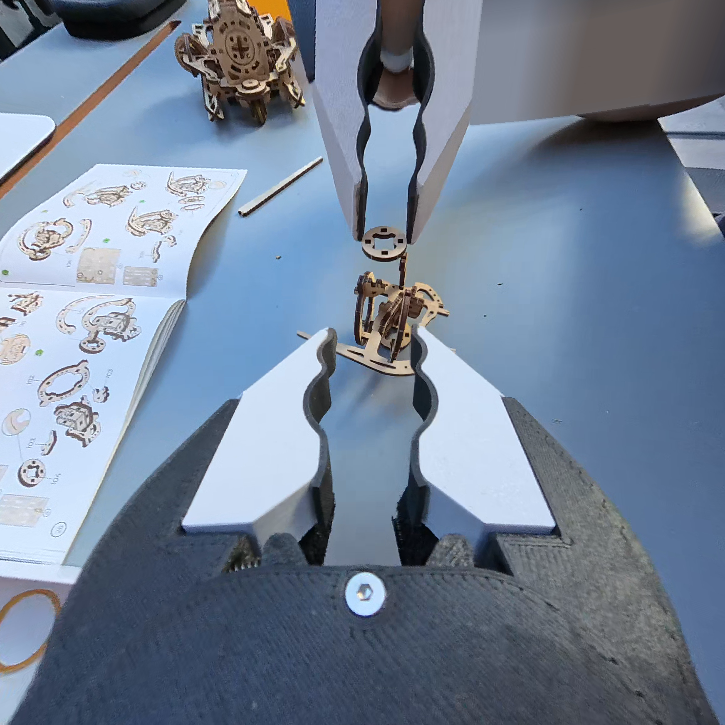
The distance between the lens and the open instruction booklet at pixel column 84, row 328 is 21.2cm.
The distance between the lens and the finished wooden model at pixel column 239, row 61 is 30.7cm.
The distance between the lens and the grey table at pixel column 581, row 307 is 21.4cm.
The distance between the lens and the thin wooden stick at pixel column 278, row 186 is 28.4cm.
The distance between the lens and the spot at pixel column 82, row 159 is 32.3cm.
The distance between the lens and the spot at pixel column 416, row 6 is 15.1cm.
